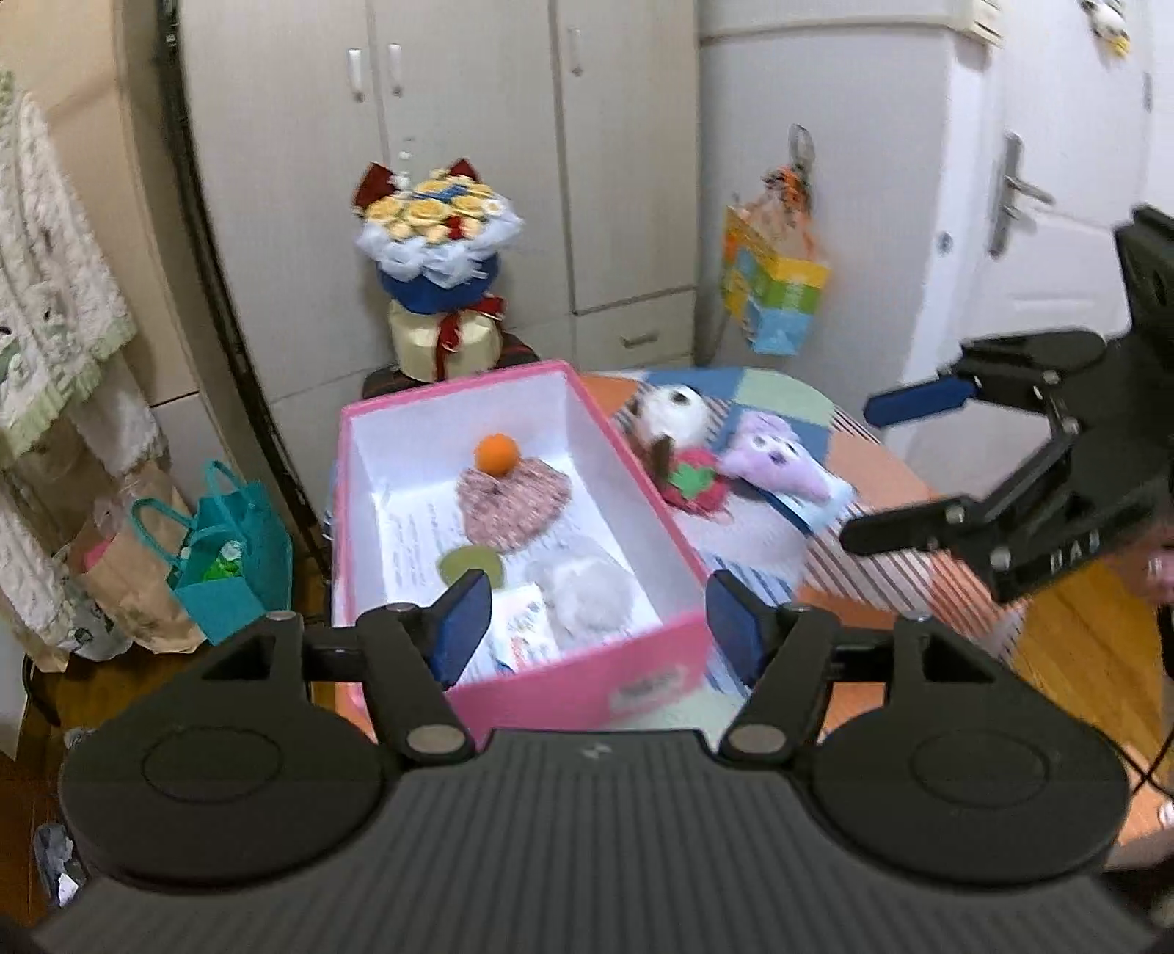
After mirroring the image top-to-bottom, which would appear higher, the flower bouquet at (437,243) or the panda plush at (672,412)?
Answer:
the panda plush
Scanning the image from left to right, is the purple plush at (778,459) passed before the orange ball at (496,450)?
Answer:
no
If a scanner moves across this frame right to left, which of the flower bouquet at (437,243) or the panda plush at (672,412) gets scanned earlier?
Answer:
the panda plush
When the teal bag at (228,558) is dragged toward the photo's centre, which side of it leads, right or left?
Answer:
right
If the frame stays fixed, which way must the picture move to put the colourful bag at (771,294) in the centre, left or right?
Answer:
left
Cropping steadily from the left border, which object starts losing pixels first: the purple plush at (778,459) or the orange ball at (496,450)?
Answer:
the orange ball
